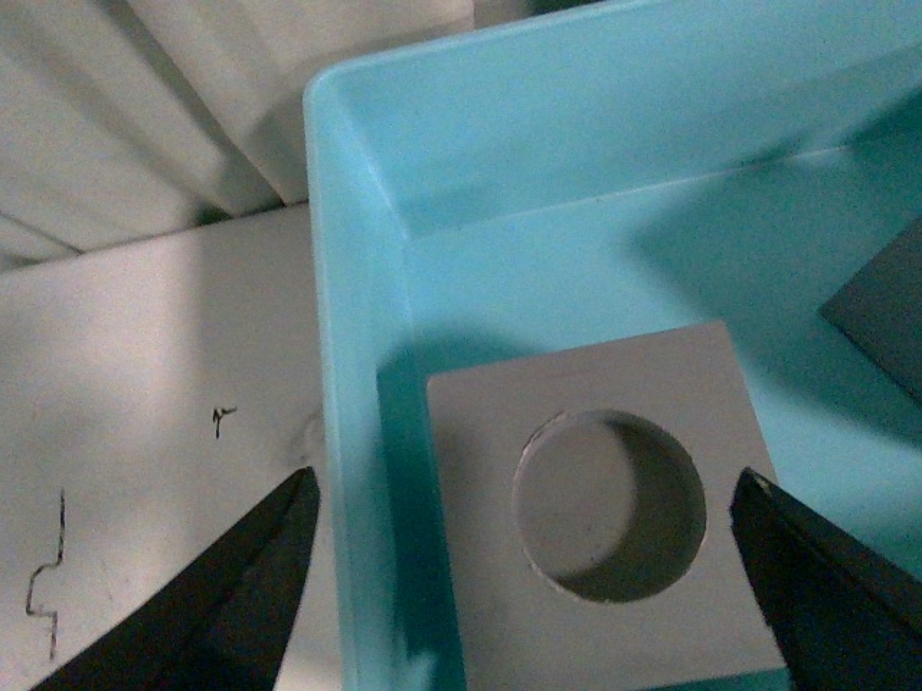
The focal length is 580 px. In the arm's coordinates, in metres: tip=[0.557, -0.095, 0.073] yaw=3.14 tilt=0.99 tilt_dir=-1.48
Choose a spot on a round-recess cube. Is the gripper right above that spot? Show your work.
Round-recess cube: pixel (607, 508)
Where the gripper would land: (518, 531)
Offset right in the picture ≈ 0.024 m
Offset up in the picture ≈ 0.007 m
Picture right, in the arm's axes = (cos(yaw), sin(yaw)) = (cos(3.14), sin(3.14)) = (-1.000, 0.002)
Picture up, in the arm's axes = (-sin(yaw), cos(yaw)) = (-0.002, -1.000)
Move = offset right * picture right + offset up * picture up = 0.024 * (-1.000, 0.002) + 0.007 * (-0.002, -1.000) = (-0.024, -0.007) m
Goal = tip + move = (0.557, -0.095) + (-0.024, -0.007) = (0.533, -0.102) m
Distance to move = sqrt((-0.024)^2 + (-0.007)^2) = 0.025 m
Lined up (within 0.02 m)? 0.025 >= 0.02, so no
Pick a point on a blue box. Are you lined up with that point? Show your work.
Blue box: pixel (353, 330)
Where the gripper would land: (518, 531)
Offset right in the picture ≈ -0.050 m
Offset up in the picture ≈ 0.061 m
Picture right, in the arm's axes = (cos(yaw), sin(yaw)) = (cos(3.14), sin(3.14)) = (-1.000, 0.002)
Picture up, in the arm's axes = (-sin(yaw), cos(yaw)) = (-0.002, -1.000)
Move = offset right * picture right + offset up * picture up = -0.050 * (-1.000, 0.002) + 0.061 * (-0.002, -1.000) = (0.050, -0.061) m
Goal = tip + move = (0.557, -0.095) + (0.050, -0.061) = (0.607, -0.156) m
Distance to move = sqrt(0.050^2 + (-0.061)^2) = 0.079 m
Lined up (within 0.02 m)? 0.079 >= 0.02, so no
